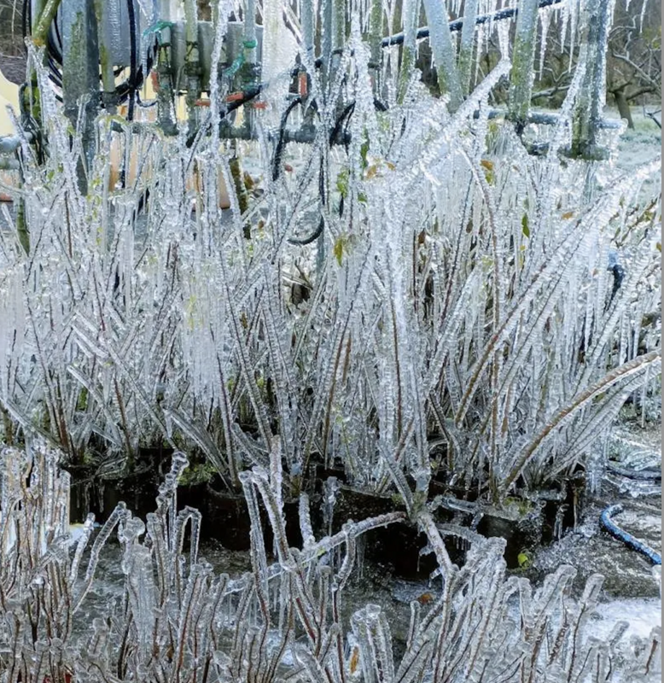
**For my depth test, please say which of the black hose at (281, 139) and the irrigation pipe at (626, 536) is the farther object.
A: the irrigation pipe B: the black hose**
B

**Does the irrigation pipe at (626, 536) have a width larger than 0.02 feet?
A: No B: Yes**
B

